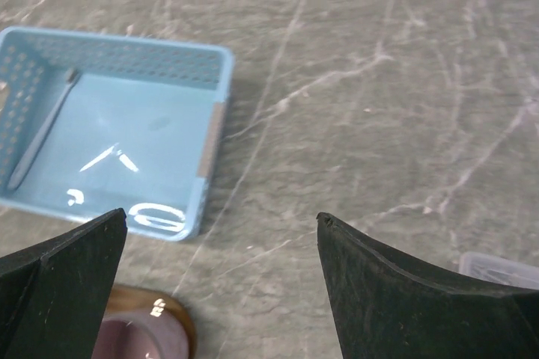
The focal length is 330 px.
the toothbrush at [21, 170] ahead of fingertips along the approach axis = 0.201 m
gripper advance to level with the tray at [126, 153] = 0.212 m
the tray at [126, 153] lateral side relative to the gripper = left
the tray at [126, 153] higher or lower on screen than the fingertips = higher
